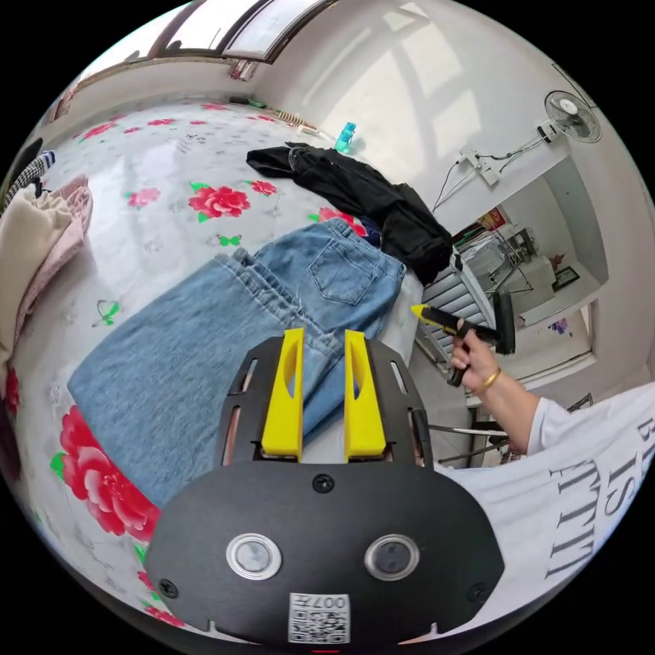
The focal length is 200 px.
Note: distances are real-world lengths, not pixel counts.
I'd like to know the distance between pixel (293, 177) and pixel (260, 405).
approx 76.5 cm

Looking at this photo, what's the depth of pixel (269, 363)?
9.2 cm.

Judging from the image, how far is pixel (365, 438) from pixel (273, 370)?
roughly 5.0 cm

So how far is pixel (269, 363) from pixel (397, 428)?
Around 6.4 cm, point to point.

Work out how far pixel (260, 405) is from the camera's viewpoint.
About 7.2 cm from the camera.

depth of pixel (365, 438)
6.3 cm.

